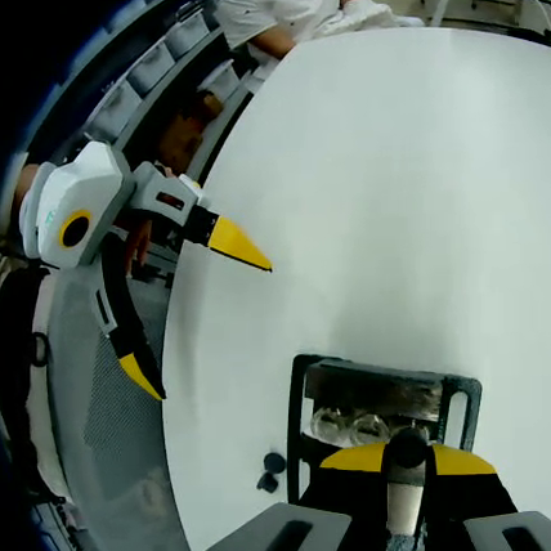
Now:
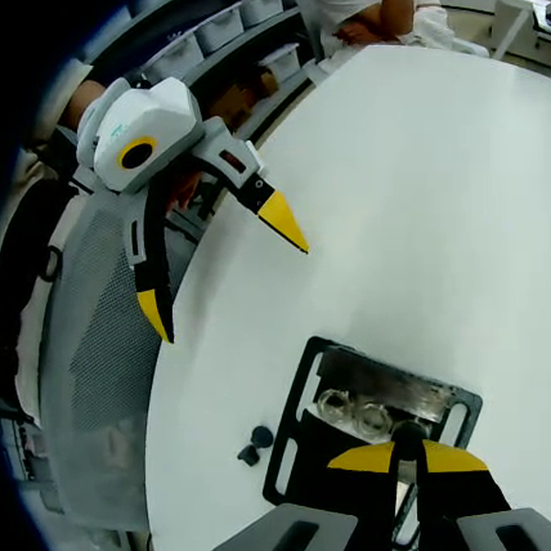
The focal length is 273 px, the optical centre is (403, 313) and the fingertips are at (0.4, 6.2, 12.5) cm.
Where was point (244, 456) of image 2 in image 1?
[263, 484]
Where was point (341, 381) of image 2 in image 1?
[332, 399]
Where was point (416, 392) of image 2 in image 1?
[407, 394]
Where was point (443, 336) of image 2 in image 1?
[429, 326]
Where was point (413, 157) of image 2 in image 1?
[362, 147]
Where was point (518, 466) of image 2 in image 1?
[527, 445]
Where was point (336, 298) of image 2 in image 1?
[313, 309]
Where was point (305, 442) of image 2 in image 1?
[314, 461]
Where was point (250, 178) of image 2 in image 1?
[191, 212]
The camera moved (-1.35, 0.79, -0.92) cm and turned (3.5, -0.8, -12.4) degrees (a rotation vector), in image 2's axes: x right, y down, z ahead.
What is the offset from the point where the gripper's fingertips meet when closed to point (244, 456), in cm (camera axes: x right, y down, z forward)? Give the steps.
Same point in image 1: (263, 484)
Lens distortion: too large to triangulate
Depth ≈ 17.2 cm
Right of the camera ≈ -12.9 cm
Down from the camera ≈ 11.6 cm
Offset = (right, down, depth) − fingertips = (-12.9, 11.6, 17.2) − (0.4, 6.2, 12.5) = (-13.3, 5.4, 4.7) cm
Is that point where the fingertips would close? no
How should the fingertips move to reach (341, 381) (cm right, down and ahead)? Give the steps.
Same point in image 1: (332, 399)
Lens distortion: too large to triangulate
Depth ≈ 15.3 cm
Right of the camera ≈ -3.6 cm
Down from the camera ≈ 4.0 cm
Offset = (right, down, depth) − fingertips = (-3.6, 4.0, 15.3) − (0.4, 6.2, 12.5) = (-4.0, -2.2, 2.8) cm
Is that point where the fingertips would close? no
